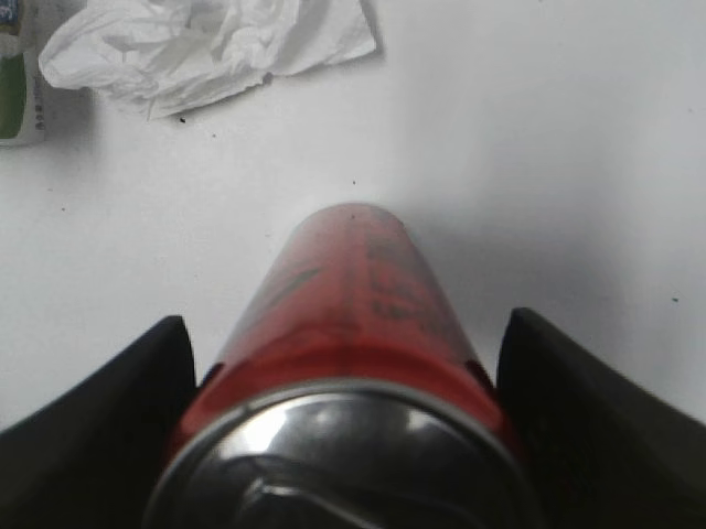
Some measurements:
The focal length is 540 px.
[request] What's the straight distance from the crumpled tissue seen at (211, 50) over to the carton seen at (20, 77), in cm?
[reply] Approx. 6.8 centimeters.
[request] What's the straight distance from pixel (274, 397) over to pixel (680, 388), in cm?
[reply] Approx. 21.5 centimeters.
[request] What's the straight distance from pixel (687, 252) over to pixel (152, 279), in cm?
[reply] Approx. 21.0 centimeters.
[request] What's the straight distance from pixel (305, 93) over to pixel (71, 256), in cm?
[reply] Approx. 11.2 centimeters.
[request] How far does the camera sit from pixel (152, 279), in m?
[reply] Approx. 0.216 meters.
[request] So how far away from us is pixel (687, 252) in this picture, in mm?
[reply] Approx. 213 millimeters.
